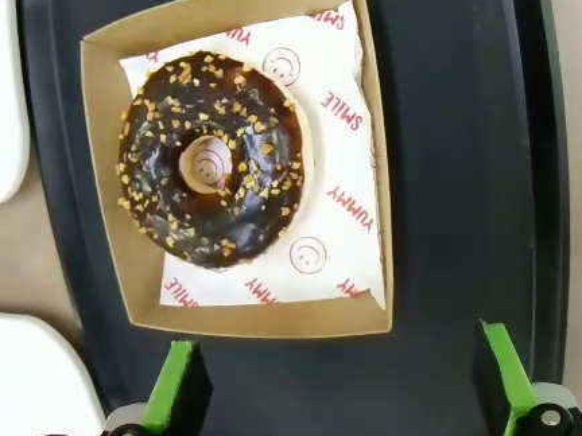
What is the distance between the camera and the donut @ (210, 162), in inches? around 8.4 in
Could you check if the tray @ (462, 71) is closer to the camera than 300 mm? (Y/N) Y
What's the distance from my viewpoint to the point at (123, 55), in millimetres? around 217 mm
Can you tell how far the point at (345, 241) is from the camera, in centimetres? around 22.7 cm
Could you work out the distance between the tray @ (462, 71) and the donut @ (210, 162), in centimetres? around 11.8 cm
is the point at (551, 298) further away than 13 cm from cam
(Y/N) Y
